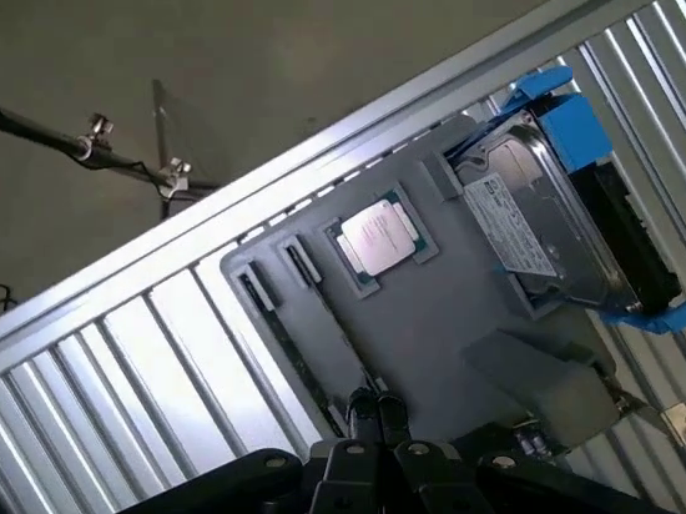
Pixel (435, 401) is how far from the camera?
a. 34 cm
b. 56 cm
a
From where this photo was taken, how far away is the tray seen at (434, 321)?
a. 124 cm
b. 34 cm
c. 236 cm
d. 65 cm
b
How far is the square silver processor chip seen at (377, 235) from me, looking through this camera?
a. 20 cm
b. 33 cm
b
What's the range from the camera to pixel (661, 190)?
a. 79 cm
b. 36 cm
b
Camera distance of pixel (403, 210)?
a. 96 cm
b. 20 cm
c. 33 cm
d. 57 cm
c
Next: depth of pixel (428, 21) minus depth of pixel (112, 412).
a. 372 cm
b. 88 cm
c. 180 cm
b
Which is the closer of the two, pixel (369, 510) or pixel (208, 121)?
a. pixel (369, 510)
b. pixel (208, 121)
a
